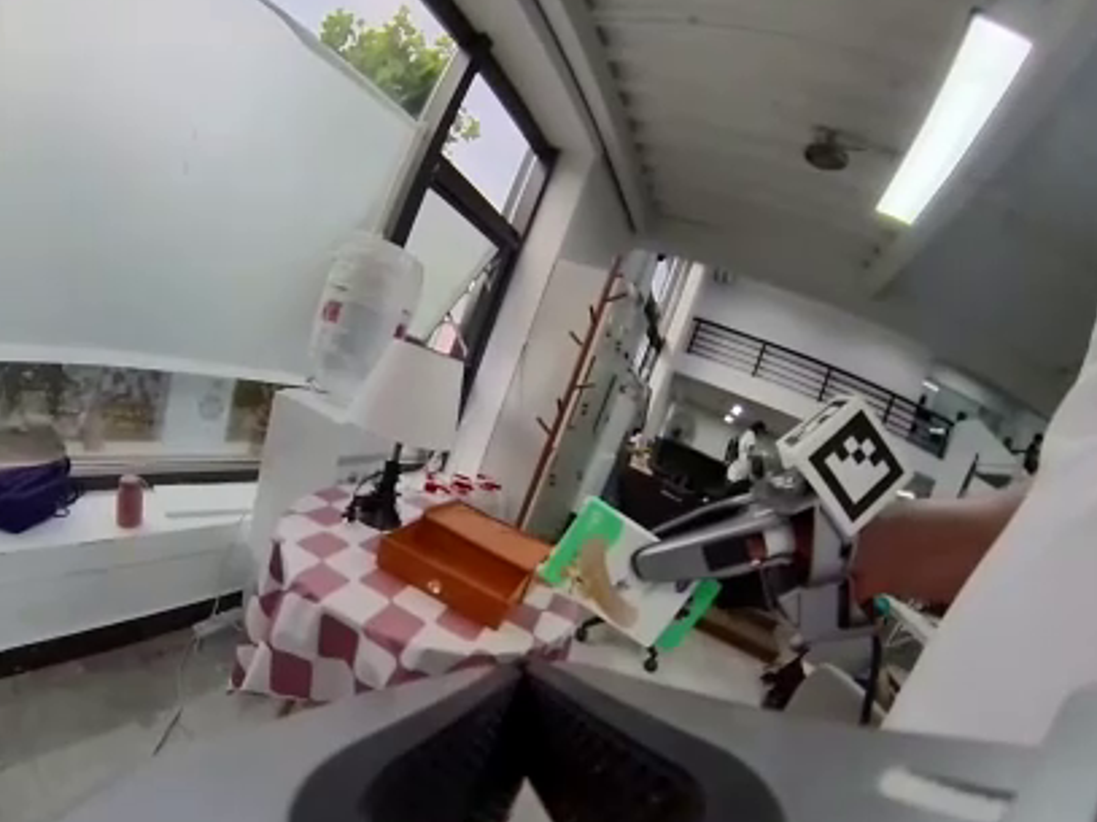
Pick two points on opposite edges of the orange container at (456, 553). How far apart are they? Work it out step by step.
True size ≈ 25.0 cm
Edge pixels: (408, 525), (523, 590)
Size in the image = √((523 - 408)² + (590 - 525)²) = 132 px
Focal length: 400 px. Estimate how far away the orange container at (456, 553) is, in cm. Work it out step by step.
Depth = focal length × true size / size in the image = 400 × 25.0 / 132 = 75.8 cm
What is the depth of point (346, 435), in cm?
104.3
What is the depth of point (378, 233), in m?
1.557
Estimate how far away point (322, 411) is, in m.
1.027
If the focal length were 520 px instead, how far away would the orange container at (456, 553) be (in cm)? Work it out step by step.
Depth = focal length × true size / size in the image = 520 × 25.0 / 132 = 98.5 cm
